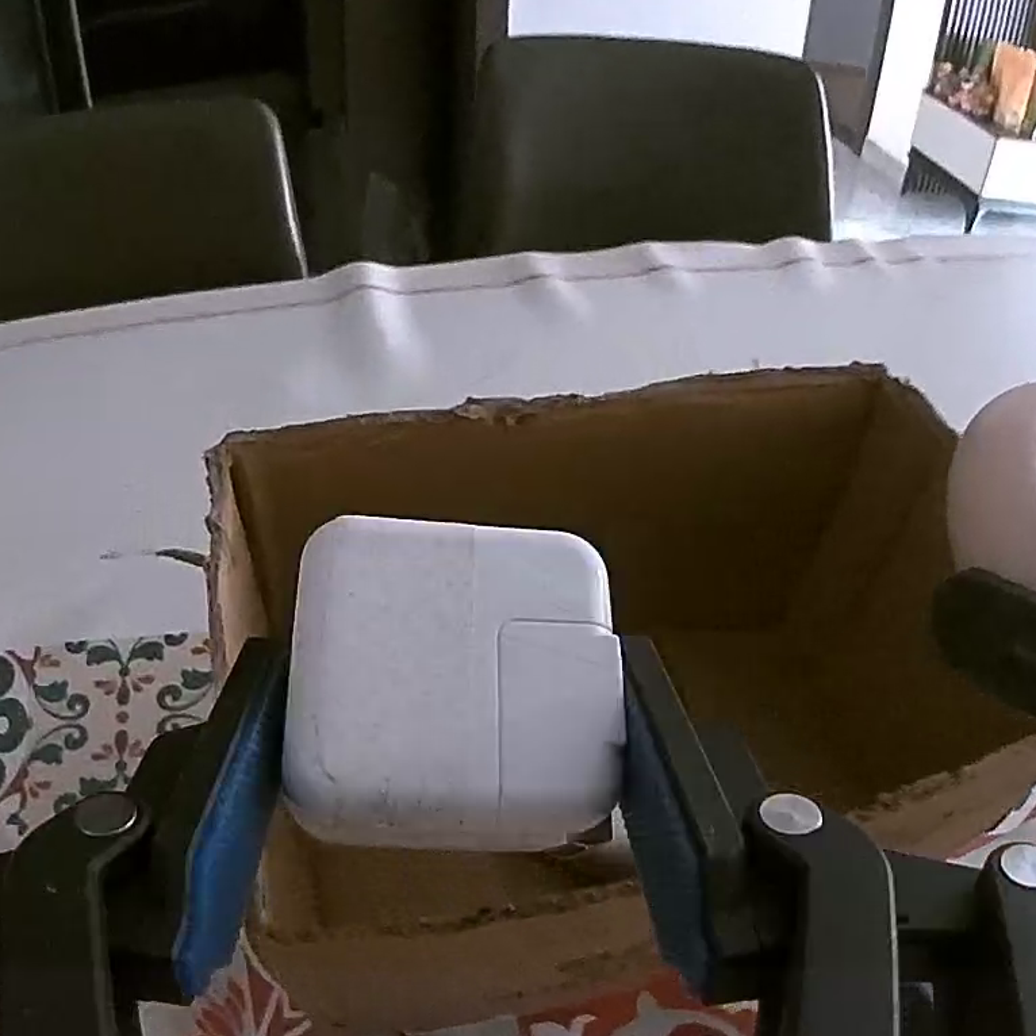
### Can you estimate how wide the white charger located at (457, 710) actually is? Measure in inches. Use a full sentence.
The estimated width of the white charger located at (457, 710) is 1.7 in.

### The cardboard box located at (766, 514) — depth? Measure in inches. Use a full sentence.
The distance from the camera to the cardboard box located at (766, 514) is 11.3 in.

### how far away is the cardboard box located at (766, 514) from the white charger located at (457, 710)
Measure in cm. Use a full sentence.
Measured point to point, the white charger located at (457, 710) and the cardboard box located at (766, 514) are 22.1 cm apart.

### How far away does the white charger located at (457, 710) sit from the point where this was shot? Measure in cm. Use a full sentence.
The range from the camera to the white charger located at (457, 710) is 10.0 cm.

